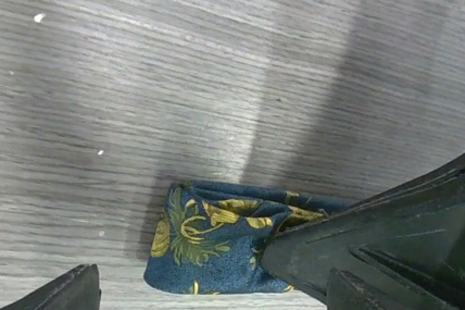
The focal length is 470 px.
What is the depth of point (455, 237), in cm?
14.1
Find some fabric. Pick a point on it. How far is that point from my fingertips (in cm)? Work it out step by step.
Where the fingertips would meet: pixel (211, 278), depth ≈ 14.9 cm
Fabric: pixel (221, 219), depth ≈ 16.0 cm
Forward = object depth − fingertip depth = 16.0 − 14.9 = 1.1 cm
Right of the fingertips ≈ 0.3 cm
Down from the fingertips ≈ -1.9 cm
Distance = √(forward² + right² + down²) = √(1.1² + 0.3² + (-1.9)²) = 2.2 cm
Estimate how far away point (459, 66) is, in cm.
20.3
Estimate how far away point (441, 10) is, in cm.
19.0
